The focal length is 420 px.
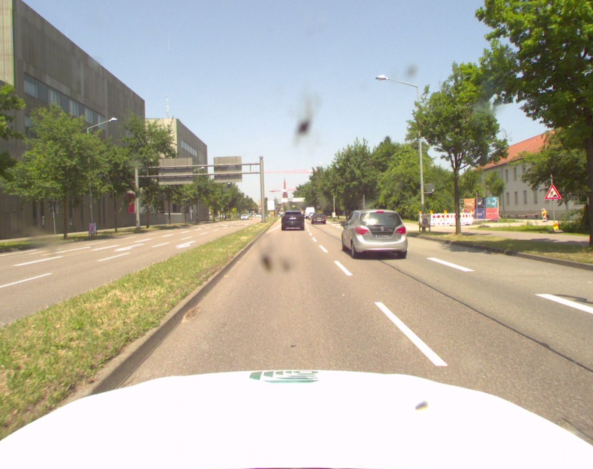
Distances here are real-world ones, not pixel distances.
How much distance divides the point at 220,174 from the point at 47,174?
22.1m

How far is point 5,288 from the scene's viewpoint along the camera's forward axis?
916cm

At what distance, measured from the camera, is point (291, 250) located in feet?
54.6

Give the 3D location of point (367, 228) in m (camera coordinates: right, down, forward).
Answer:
(2.11, -0.21, 12.96)

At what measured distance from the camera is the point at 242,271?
11.1 metres

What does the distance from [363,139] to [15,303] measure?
47625 mm

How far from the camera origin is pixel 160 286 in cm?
748

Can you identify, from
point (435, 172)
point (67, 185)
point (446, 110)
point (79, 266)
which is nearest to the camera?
point (79, 266)

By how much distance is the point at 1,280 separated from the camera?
1064 cm

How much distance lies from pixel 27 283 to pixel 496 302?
9.95 meters

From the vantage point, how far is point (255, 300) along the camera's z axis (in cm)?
732

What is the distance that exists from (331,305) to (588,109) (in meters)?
10.7

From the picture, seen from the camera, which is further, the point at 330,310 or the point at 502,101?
the point at 502,101

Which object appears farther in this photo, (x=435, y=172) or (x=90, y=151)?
(x=435, y=172)

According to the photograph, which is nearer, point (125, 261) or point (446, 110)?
point (125, 261)

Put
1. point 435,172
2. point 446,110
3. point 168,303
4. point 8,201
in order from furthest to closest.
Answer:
point 435,172, point 8,201, point 446,110, point 168,303

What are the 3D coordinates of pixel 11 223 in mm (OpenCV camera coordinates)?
(-24872, -954, 35872)

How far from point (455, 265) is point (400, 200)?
5265 cm

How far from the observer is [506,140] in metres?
21.4

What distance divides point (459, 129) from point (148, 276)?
57.7 feet

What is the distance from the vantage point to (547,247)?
14946 millimetres

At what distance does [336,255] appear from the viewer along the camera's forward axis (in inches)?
577

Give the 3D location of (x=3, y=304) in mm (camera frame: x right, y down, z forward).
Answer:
(-5128, 1198, 7262)
